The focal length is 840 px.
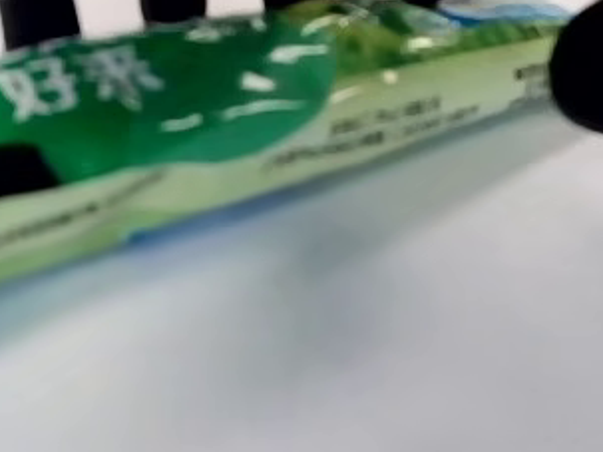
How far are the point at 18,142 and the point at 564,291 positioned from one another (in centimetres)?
9.4

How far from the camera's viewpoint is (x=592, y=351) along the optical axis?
13.4 cm

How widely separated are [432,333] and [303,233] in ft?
0.092

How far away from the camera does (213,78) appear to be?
0.124 metres

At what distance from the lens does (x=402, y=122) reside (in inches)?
5.65

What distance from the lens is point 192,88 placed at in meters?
0.121

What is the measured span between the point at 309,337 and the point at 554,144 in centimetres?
7.0

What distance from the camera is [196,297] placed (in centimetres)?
13.2

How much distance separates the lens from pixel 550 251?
0.481ft

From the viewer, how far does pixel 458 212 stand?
15.0 centimetres

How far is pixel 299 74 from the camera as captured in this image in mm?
130

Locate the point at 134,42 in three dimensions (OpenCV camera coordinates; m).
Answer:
(-0.025, -0.028, 0.122)

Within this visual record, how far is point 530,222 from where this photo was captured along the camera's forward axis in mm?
150

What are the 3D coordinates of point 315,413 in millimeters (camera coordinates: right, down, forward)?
(2, 28, 122)

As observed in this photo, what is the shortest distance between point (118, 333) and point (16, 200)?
0.098 ft

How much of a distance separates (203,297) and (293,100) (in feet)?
0.112

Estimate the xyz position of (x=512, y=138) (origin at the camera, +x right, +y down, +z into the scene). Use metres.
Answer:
(0.043, -0.018, 0.164)
